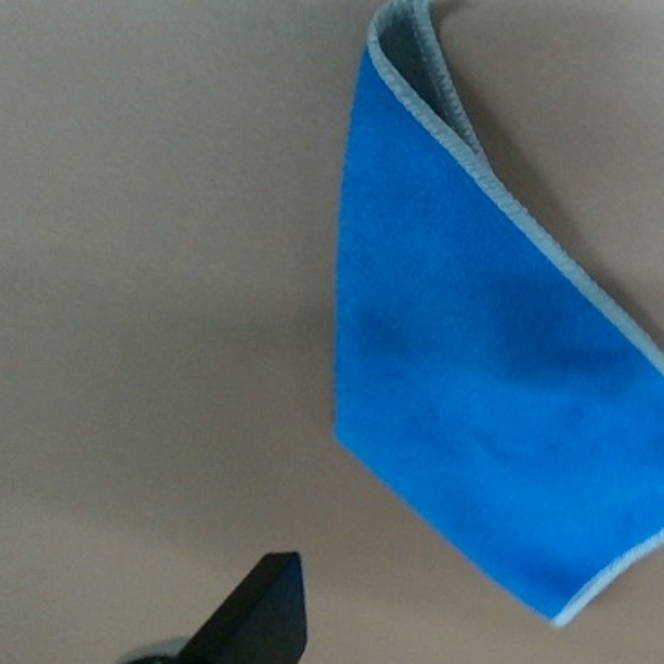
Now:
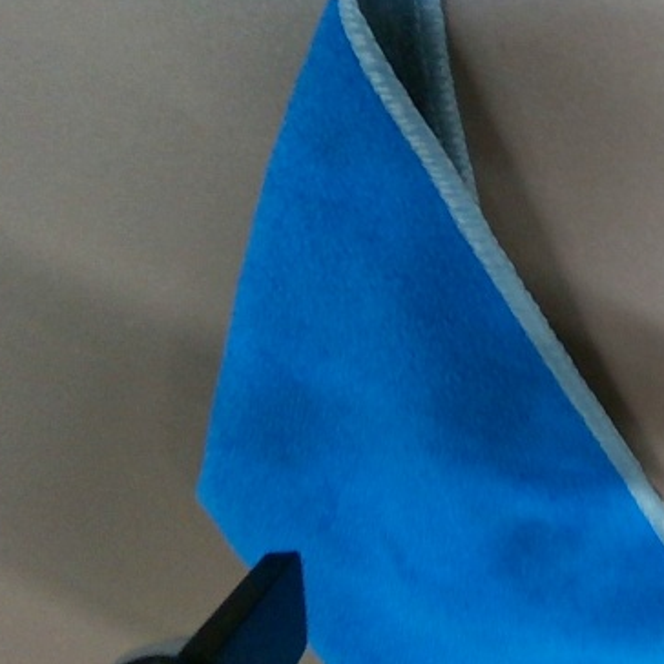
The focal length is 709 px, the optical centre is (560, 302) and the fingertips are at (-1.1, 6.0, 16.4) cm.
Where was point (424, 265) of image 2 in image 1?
[465, 223]
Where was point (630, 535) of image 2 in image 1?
[654, 391]
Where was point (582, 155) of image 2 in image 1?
[558, 122]
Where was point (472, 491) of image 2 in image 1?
[533, 381]
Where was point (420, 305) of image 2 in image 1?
[469, 251]
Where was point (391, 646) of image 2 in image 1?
[501, 519]
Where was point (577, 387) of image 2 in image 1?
[593, 290]
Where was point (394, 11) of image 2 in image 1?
[406, 51]
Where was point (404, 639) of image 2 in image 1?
[508, 511]
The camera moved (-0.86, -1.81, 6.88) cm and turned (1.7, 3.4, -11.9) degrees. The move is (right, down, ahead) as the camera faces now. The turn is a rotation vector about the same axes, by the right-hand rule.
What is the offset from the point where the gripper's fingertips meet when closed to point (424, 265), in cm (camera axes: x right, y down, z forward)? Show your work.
Match in image 1: (465, 223)
Lens distortion: small
With the camera's turn undone = (465, 223) rotated by (-1.7, -3.4, 11.9) degrees = (439, 221)
Shift in y = 221 − 265 = -44 px
Pixels from centre = 221 − 302 = -81 px
Depth = (focal length × move down − pixels from centre × move ahead) / shift = (709 × (-1.81) − (-81) × 6.88) / (-44) = (-1283.29 − (-557.28)) / (-44) = -726.01 / (-44) = 16.5 cm
Right of the camera = (x − centre x) × depth / focal length = (424 − 560) × 16.5 / 709 = -3.2 cm
Down from the camera = (y − centre y) × depth / focal length = (265 − 302) × 16.5 / 709 = -0.9 cm
Offset = (right, down, depth) − fingertips = (-3.2, -0.9, 16.5) − (-1.1, 6.0, 16.4) = (-2.1, -6.9, 0.1) cm
If I closed now, would that point be between the fingertips? no
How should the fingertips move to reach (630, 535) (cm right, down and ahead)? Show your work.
Match in image 1: (654, 391)
Lens distortion: small
With the camera's turn undone = (654, 391) rotated by (-1.7, -3.4, 11.9) degrees = (590, 425)
Shift in y = 425 − 535 = -110 px
Pixels from centre = 425 − 302 = 123 px
Depth = (focal length × move down − pixels from centre × move ahead) / shift = (709 × (-1.81) − 123 × 6.88) / (-110) = (-1283.29 − 846.24) / (-110) = -2129.53 / (-110) = 19.4 cm
Right of the camera = (x − centre x) × depth / focal length = (630 − 560) × 19.4 / 709 = 1.9 cm
Down from the camera = (y − centre y) × depth / focal length = (535 − 302) × 19.4 / 709 = 6.4 cm
Offset = (right, down, depth) − fingertips = (1.9, 6.4, 19.4) − (-1.1, 6.0, 16.4) = (3.0, 0.4, 3.0) cm
If I closed now, would that point be between the fingertips? no
